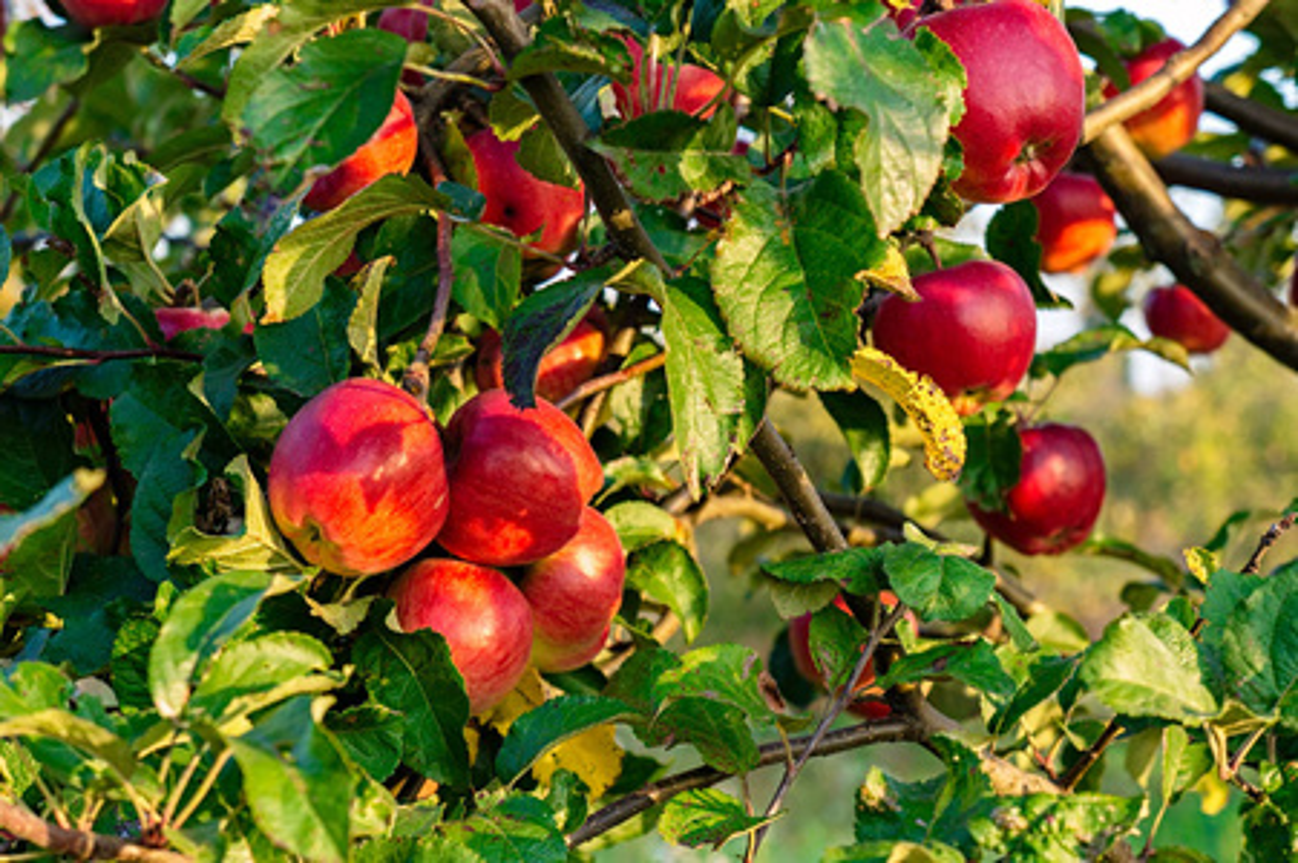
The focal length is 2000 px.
the green leaf seen at (887,104) grip opening (metres): 0.047
gripper opening for the ripe red apple seen at (358,478) (metres): 0.074
distant one of the yellow leaf seen at (919,409), the green leaf seen at (887,104): yellow leaf
d(the bunch of grapes-like apple cluster seen at (467,522), the ripe red apple seen at (358,478)) (metres): 0.065
the bunch of grapes-like apple cluster seen at (467,522) longest dimension (metres): 0.152
